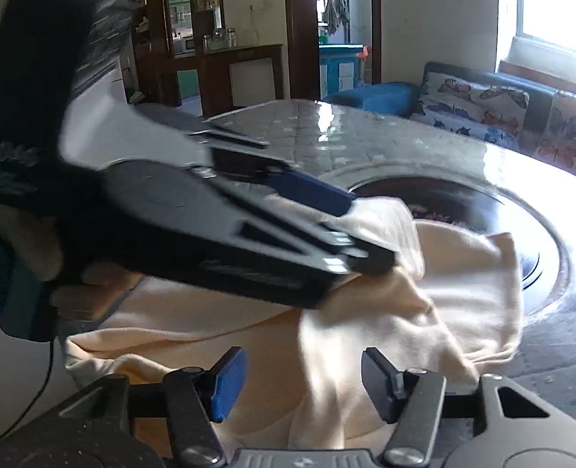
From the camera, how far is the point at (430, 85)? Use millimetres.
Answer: 1754 mm
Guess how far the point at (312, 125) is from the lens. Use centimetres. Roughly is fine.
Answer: 67 cm
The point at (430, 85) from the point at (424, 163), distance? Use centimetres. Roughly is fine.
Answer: 159 cm
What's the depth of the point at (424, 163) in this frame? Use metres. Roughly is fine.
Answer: 0.49 m
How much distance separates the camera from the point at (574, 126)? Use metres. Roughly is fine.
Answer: 1.22 m
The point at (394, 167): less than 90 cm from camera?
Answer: yep
